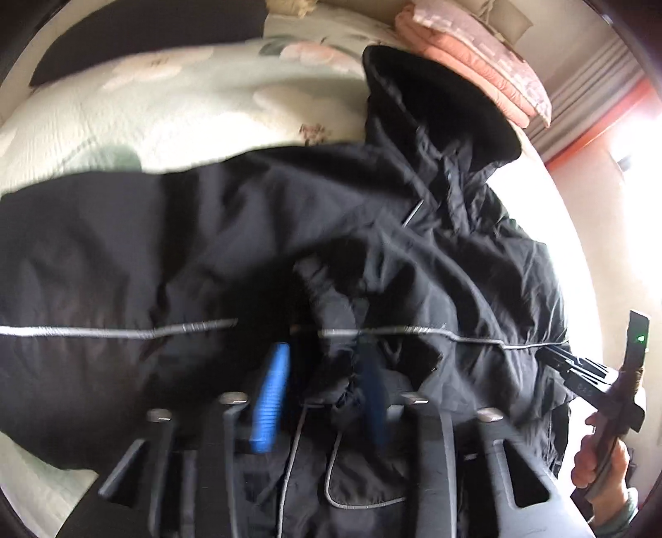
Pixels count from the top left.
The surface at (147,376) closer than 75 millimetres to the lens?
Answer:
no
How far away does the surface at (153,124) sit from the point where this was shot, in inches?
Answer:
about 7.9 inches
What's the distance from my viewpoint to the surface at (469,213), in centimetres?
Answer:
about 25.0 centimetres
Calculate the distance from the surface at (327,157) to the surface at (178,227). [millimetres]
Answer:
about 135 millimetres
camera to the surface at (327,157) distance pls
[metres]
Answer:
about 0.204 metres
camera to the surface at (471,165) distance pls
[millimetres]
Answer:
about 280 millimetres
